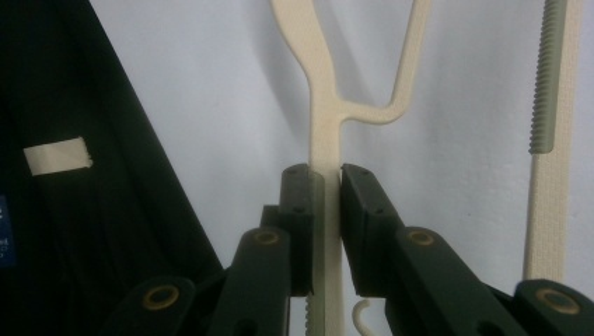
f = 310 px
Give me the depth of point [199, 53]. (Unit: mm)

155 mm

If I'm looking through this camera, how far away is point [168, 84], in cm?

15.5 cm

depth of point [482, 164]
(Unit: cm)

15.4 cm

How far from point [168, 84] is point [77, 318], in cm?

20.6 cm

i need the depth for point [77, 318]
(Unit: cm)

23.4 cm

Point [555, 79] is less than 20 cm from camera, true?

yes

